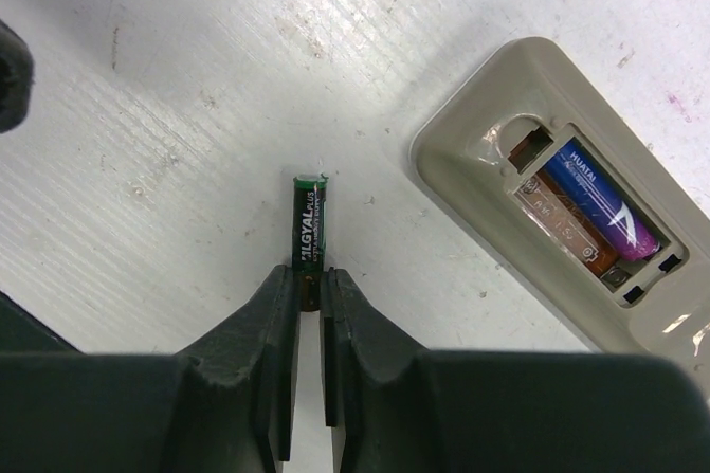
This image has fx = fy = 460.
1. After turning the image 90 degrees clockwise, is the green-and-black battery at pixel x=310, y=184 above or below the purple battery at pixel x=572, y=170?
above
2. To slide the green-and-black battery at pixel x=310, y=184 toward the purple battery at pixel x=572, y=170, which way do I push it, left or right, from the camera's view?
right
